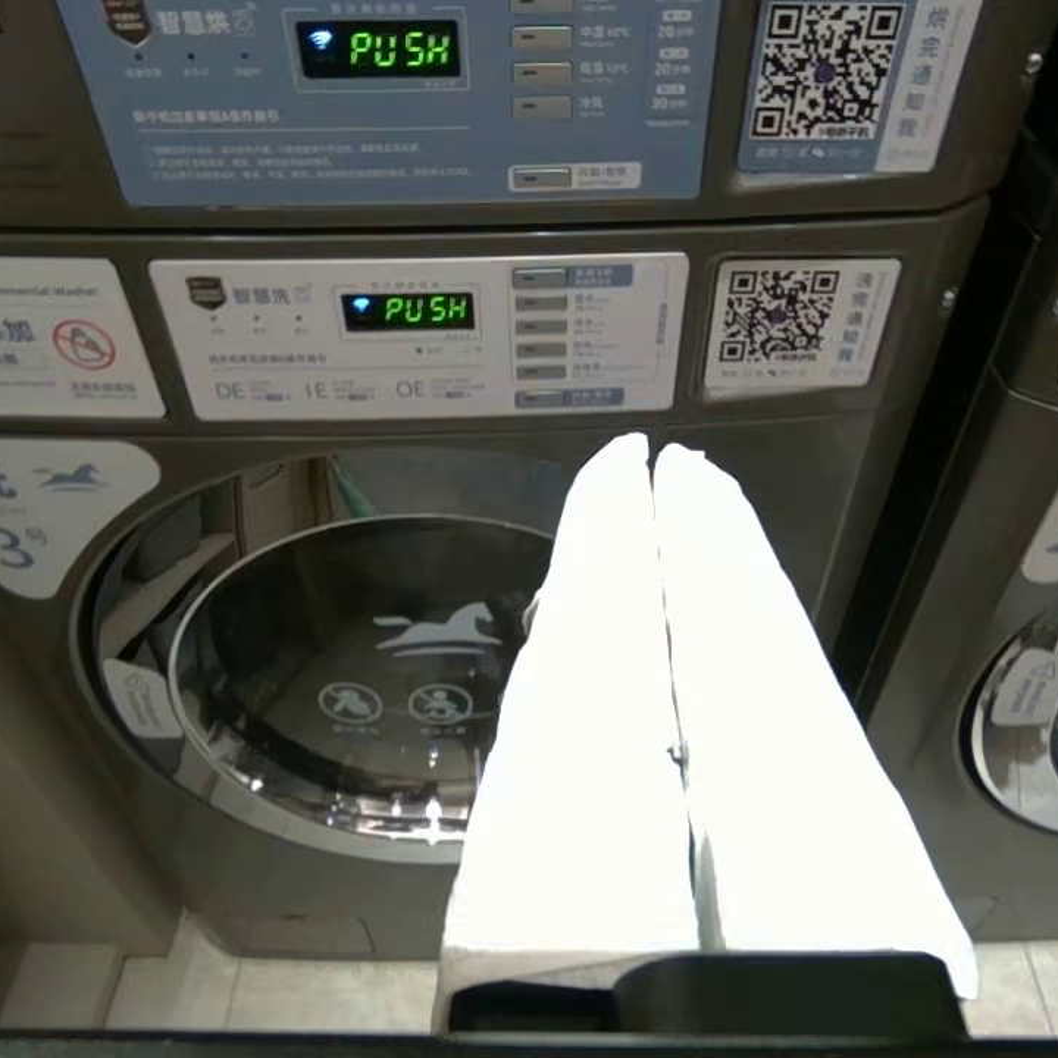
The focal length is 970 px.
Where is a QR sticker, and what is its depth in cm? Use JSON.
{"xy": [826, 60], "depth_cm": 44.5}
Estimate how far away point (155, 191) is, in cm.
46.5
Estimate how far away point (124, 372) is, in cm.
54.6
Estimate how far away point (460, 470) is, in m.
0.619
